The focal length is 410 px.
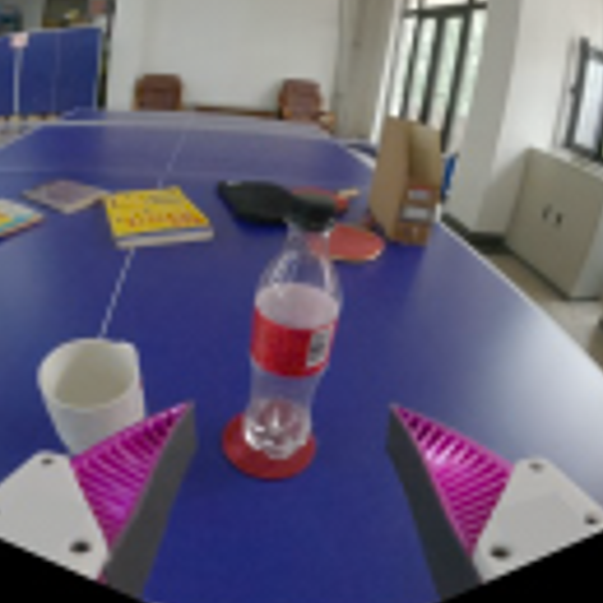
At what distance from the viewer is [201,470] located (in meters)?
0.344

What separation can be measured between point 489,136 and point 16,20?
919.9 centimetres

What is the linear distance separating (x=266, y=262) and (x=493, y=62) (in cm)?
306.4

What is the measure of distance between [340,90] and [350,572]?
268.99 inches

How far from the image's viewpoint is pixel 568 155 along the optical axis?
117.52 inches

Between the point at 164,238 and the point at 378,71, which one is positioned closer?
the point at 164,238

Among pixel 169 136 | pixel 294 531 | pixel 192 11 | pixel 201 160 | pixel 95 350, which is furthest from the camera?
pixel 192 11

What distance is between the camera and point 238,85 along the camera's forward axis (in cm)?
562.7

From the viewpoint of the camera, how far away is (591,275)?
2.428 metres

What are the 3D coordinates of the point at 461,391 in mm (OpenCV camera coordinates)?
(205, 120, 487)

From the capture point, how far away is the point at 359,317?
1.997ft

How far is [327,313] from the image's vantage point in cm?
27.8

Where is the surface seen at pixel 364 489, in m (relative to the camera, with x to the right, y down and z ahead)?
(0.059, 0.178, 0.351)

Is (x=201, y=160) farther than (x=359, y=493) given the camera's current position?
Yes

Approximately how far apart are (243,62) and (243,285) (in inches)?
238.86

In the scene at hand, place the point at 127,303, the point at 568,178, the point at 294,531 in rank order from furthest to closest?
1. the point at 568,178
2. the point at 127,303
3. the point at 294,531

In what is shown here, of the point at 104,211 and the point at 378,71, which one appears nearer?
the point at 104,211

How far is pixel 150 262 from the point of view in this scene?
651mm

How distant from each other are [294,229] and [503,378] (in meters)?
0.419

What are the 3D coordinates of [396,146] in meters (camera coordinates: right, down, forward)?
(0.225, -0.359, 0.882)

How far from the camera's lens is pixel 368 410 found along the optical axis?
1.457 feet

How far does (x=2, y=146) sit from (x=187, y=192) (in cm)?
100.7

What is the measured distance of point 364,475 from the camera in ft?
1.200
